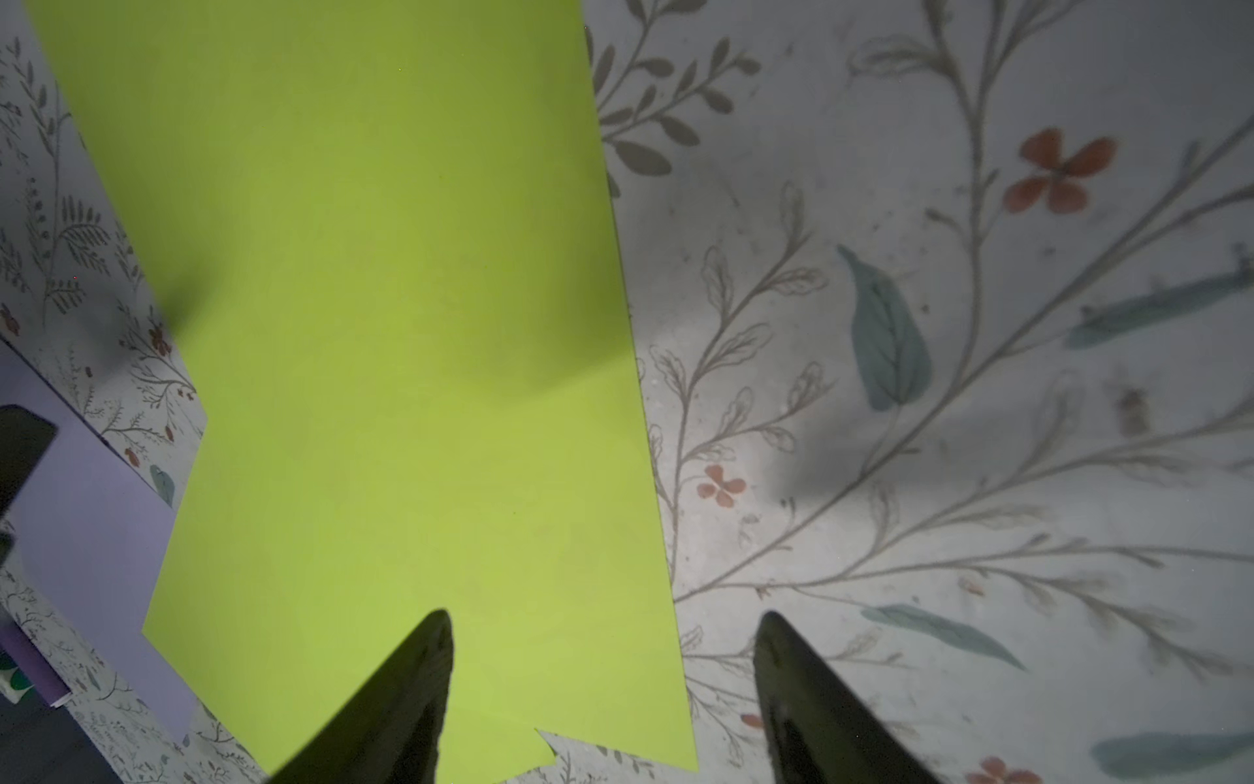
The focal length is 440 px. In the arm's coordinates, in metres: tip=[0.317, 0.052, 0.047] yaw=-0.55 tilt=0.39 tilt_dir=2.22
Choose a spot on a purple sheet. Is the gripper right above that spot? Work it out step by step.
Purple sheet: pixel (93, 524)
Going straight down, the gripper lands at: (659, 523)
Offset right in the image ≈ -0.387 m
Offset up in the image ≈ -0.102 m
Image right, in the arm's axes = (cos(yaw), sin(yaw)) = (cos(-0.55), sin(-0.55)) = (0.853, -0.523)
Image up, in the arm's axes = (-sin(yaw), cos(yaw)) = (0.523, 0.853)
Move = offset right × image right + offset up × image up = -0.387 × (0.853, -0.523) + (-0.102) × (0.523, 0.853) = (-0.383, 0.115) m
Goal = tip + move = (0.317, 0.052) + (-0.383, 0.115) = (-0.066, 0.167) m
Distance to move = √((-0.383)² + 0.115²) = 0.400 m
Lined up (within 0.02 m)? 0.400 ≥ 0.02, so no
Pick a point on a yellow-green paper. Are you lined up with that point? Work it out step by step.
Yellow-green paper: pixel (350, 164)
Going straight down, the gripper lands at: (659, 523)
Offset right in the image ≈ -0.098 m
Offset up in the image ≈ 0.093 m
Image right, in the arm's axes = (cos(yaw), sin(yaw)) = (cos(-0.55), sin(-0.55)) = (0.853, -0.523)
Image up, in the arm's axes = (-sin(yaw), cos(yaw)) = (0.523, 0.853)
Move = offset right × image right + offset up × image up = -0.098 × (0.853, -0.523) + 0.093 × (0.523, 0.853) = (-0.035, 0.131) m
Goal = tip + move = (0.317, 0.052) + (-0.035, 0.131) = (0.282, 0.183) m
Distance to move = √((-0.035)² + 0.131²) = 0.136 m
Lined up (within 0.02 m)? 0.136 ≥ 0.02, so no
